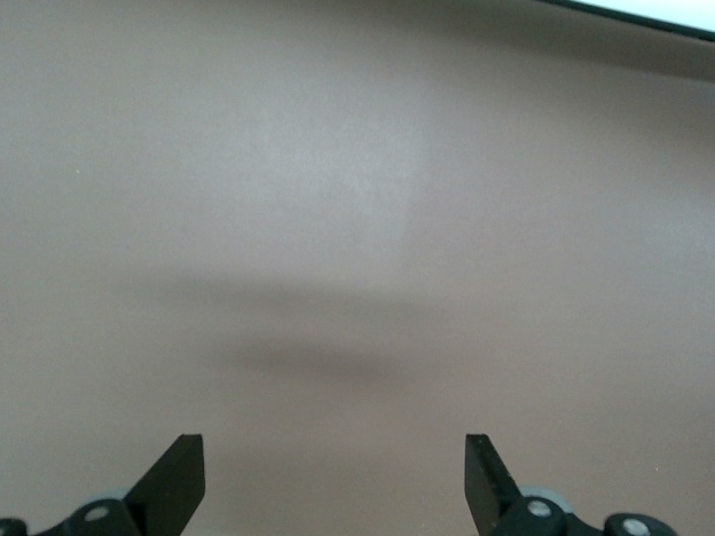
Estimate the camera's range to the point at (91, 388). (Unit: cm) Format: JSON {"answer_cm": 53.8}
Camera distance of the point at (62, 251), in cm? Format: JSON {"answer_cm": 51.9}
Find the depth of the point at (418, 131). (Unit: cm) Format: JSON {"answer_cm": 53.7}
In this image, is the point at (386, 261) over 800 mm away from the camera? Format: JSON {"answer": false}
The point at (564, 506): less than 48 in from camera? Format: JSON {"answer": true}
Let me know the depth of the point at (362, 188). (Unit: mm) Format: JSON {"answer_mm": 539}
